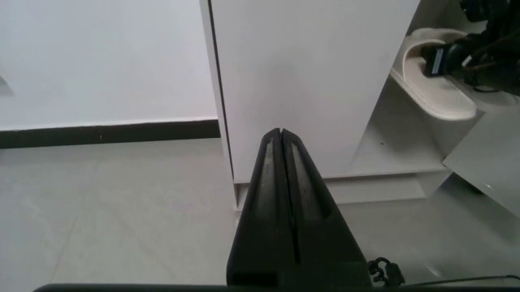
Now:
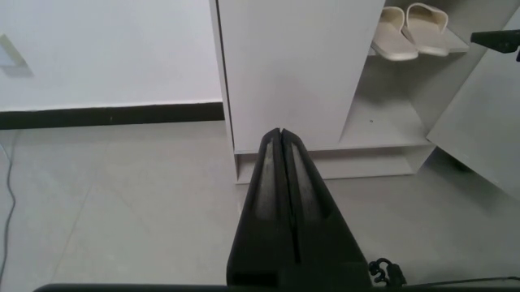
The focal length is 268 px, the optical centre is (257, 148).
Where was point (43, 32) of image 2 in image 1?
[22, 48]
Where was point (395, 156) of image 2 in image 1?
[406, 179]
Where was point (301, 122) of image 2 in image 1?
[307, 151]
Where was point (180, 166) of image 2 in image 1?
[175, 190]
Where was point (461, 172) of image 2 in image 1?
[477, 195]
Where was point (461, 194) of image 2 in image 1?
[479, 221]
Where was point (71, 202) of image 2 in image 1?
[56, 231]
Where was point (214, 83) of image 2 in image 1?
[211, 100]
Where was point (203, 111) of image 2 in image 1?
[199, 129]
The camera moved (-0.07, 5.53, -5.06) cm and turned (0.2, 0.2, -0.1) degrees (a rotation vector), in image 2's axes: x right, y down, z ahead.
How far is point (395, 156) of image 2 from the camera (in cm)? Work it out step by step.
Match in image 1: (406, 179)
Lens distortion: small
Without the rotation = (406, 179) rotated by (-0.2, -0.2, 0.1) degrees = (405, 180)
Disparity in y = 180 - 156 = 24 px
Pixels from centre = 180 - 148 = 32 px
Depth = (focal length * move down - pixels from centre * move ahead) / disparity = (268 * 5.53 - 32 * (-5.06)) / 24 = (1482.04 - (-161.92)) / 24 = 1643.96 / 24 = 68.5 cm
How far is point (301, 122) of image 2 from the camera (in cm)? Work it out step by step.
Match in image 1: (307, 151)
Lens distortion: small
Without the rotation = (307, 151) rotated by (-0.2, -0.2, 0.1) degrees = (306, 152)
Disparity in y = 152 - 122 = 30 px
Pixels from centre = 152 - 148 = 4 px
Depth = (focal length * move down - pixels from centre * move ahead) / disparity = (268 * 5.53 - 4 * (-5.06)) / 30 = (1482.04 - (-20.24)) / 30 = 1502.28 / 30 = 50.1 cm
